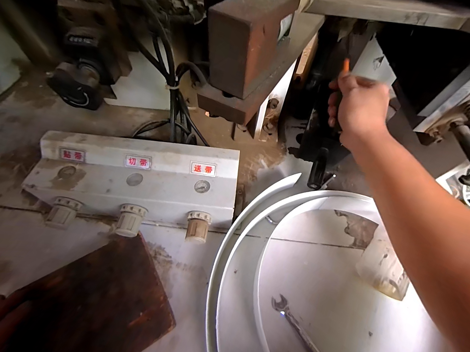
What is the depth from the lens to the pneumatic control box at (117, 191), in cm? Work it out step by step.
Opposite edges: (24, 179), (235, 200)
Real size across the view ≈ 33.8 cm
Size in pixels = sqrt((235 - 24)^2 + (200 - 179)^2) = 212 px
Focal length ≈ 200 px
Depth = focal length * real size / size in pixels = 200 * 33.8 / 212 = 31.9 cm
